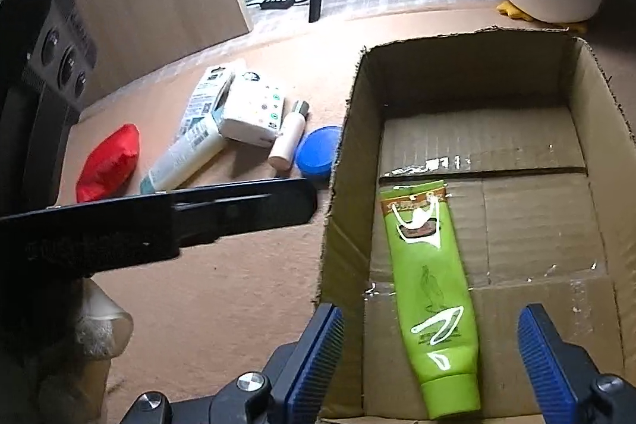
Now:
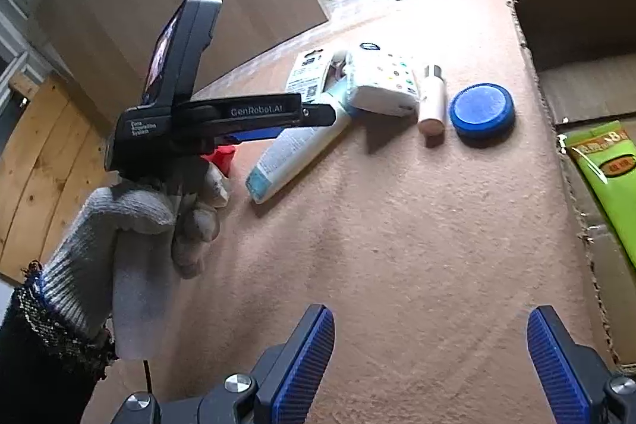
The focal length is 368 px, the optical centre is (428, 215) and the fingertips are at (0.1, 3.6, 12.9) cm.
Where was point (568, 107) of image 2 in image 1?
[400, 160]
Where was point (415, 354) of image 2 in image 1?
[226, 361]
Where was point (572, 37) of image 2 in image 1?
[434, 87]
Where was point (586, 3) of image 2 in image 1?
[450, 54]
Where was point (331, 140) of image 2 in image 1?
[207, 160]
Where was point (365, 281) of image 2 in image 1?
[201, 292]
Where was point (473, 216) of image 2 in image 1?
[288, 252]
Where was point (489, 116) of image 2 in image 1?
[324, 161]
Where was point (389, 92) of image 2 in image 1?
[251, 126]
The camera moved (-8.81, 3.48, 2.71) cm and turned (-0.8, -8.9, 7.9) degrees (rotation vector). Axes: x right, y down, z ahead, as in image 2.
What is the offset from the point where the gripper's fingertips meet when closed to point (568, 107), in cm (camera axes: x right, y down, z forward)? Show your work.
Match in image 1: (400, 160)
Lens distortion: too large to triangulate
Depth by eye ≈ 25.1 cm
Right of the camera ≈ 10.4 cm
Down from the camera ≈ -8.0 cm
Offset = (right, down, depth) − fingertips = (10.4, -8.0, 25.1) − (0.1, 3.6, 12.9) = (10.3, -11.6, 12.2) cm
Would the fingertips close on that exact spot? no
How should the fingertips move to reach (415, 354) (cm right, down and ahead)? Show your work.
Match in image 1: (226, 361)
Lens distortion: too large to triangulate
Depth by eye ≈ 21.6 cm
Right of the camera ≈ -0.8 cm
Down from the camera ≈ 8.6 cm
Offset = (right, down, depth) − fingertips = (-0.8, 8.6, 21.6) − (0.1, 3.6, 12.9) = (-0.9, 5.0, 8.7) cm
Would the fingertips close on that exact spot? no
